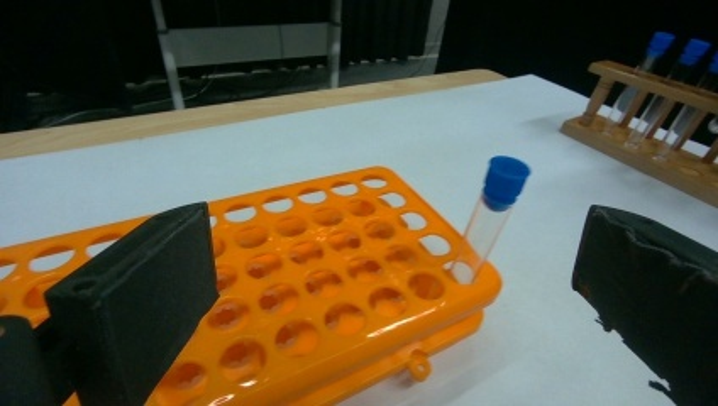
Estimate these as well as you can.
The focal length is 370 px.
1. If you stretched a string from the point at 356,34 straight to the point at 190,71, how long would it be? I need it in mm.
1001 mm
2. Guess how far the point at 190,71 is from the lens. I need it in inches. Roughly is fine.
76 in
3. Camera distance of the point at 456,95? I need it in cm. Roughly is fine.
52 cm
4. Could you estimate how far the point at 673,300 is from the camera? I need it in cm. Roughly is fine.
6 cm
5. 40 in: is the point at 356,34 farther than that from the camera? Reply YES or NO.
YES
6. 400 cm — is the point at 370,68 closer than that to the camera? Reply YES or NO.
YES
